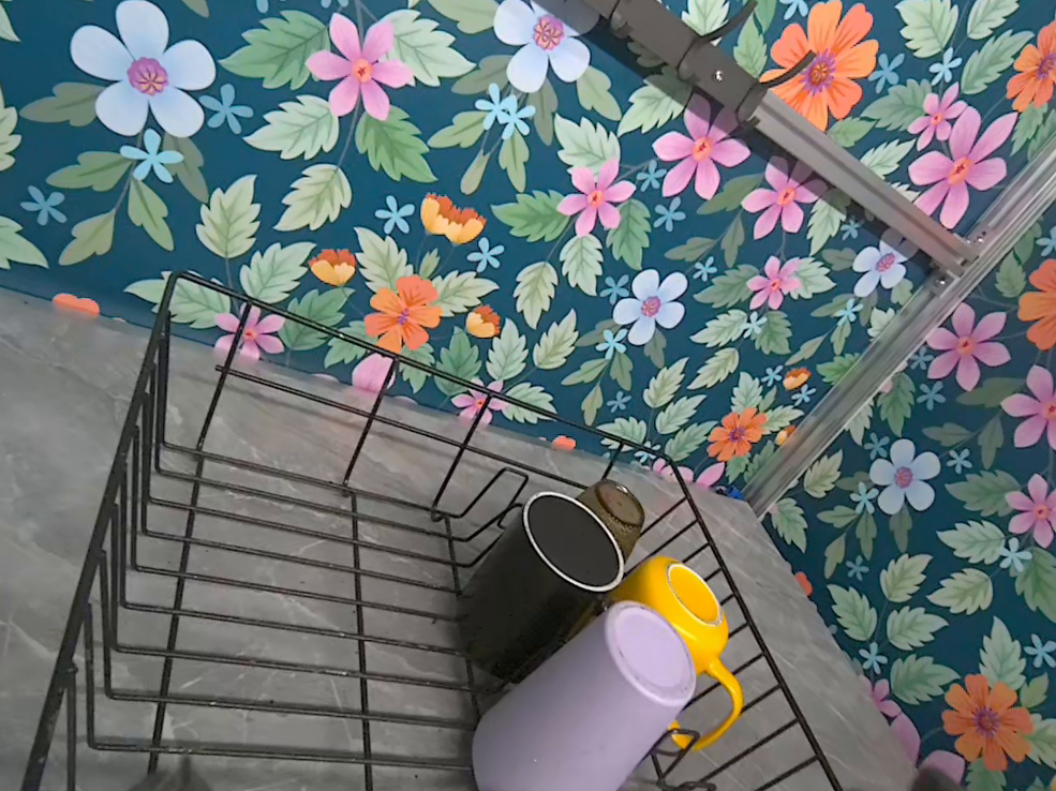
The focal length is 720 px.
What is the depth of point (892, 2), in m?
0.657
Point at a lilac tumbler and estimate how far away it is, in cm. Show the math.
Position in the image: (561, 741)
Edges: (529, 676), (636, 767)
Size in pixels = √((636 − 529)² + (767 − 676)²) = 140 px
Actual size ≈ 7.4 cm
Distance from the camera = focal length × actual size ÷ size in pixels = 720 × 7.4 ÷ 140 = 38.1 cm
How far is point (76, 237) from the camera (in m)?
0.558
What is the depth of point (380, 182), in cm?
61.5
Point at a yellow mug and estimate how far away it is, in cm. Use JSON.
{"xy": [682, 585], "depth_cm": 51.3}
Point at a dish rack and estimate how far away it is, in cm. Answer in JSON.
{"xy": [303, 505], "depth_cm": 54.3}
